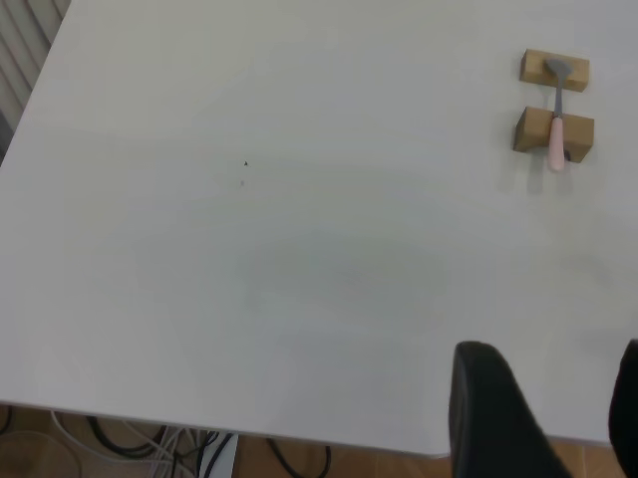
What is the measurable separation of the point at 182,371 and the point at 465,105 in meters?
0.360

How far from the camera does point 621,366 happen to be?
0.457m

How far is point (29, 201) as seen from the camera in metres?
0.545

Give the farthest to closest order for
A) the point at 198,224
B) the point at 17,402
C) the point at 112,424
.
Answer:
the point at 112,424 → the point at 198,224 → the point at 17,402

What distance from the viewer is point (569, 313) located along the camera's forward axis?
1.631ft

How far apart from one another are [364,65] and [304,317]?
0.904 feet

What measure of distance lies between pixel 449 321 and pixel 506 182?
0.147 meters

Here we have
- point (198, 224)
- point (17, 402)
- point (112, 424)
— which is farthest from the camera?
point (112, 424)

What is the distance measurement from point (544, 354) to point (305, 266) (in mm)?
203

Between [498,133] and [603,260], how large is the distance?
15.0 cm

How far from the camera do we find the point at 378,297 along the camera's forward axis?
1.651 ft

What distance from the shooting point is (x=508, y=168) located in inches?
22.08

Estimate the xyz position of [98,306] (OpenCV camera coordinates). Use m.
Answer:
(-0.185, 0.049, 0.500)

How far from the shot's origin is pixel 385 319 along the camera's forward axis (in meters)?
0.495

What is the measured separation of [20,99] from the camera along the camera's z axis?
645mm

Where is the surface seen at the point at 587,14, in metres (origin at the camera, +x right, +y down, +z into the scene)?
(0.275, -0.245, 0.648)

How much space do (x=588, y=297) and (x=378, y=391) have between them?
7.55 inches

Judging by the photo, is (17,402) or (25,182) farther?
(25,182)

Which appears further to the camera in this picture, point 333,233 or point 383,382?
point 333,233

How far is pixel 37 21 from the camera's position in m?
0.659

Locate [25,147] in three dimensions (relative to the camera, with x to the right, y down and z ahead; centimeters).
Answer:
(-27.8, -9.2, 57.1)

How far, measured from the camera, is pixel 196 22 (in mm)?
643

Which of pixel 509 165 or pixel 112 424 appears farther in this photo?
pixel 112 424
